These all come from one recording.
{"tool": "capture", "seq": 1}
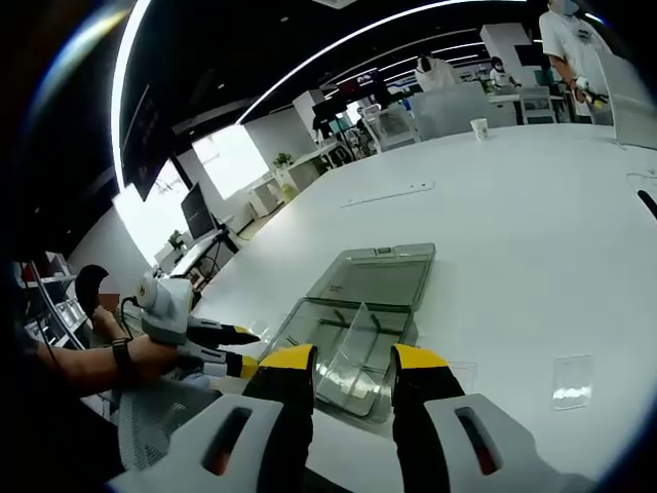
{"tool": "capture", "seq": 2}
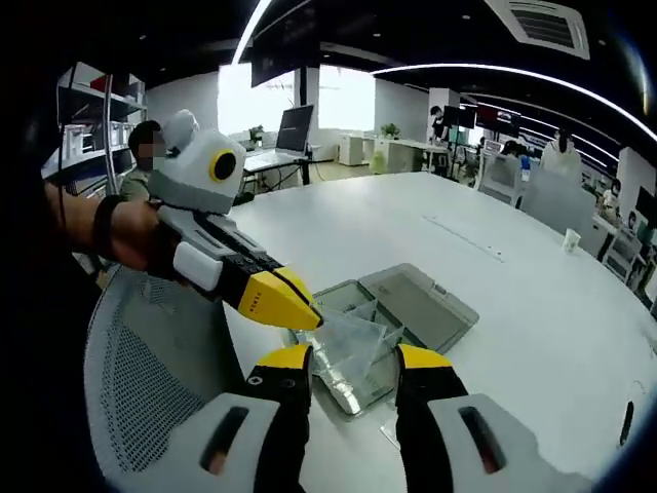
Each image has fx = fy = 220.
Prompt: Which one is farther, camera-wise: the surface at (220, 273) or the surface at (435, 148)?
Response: the surface at (435, 148)

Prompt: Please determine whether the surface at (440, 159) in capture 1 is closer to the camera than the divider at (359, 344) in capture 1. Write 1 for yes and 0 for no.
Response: 0

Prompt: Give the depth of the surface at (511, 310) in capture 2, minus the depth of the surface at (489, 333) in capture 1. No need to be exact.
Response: 129 mm

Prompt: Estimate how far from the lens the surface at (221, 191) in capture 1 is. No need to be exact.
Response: 4279 mm

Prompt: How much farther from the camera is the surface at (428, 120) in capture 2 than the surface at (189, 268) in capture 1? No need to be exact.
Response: 4663 mm

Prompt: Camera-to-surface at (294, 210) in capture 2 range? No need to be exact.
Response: 653 mm

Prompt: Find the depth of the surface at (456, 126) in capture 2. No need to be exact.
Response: 3210 mm

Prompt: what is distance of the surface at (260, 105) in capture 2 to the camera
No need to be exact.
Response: 3430 mm

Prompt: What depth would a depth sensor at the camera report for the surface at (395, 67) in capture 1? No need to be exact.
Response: 4197 mm

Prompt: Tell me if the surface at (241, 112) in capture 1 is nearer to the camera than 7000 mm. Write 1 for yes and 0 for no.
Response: 1

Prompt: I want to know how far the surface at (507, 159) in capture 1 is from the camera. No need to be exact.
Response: 438 mm

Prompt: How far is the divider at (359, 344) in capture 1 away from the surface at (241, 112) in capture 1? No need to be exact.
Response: 5905 mm

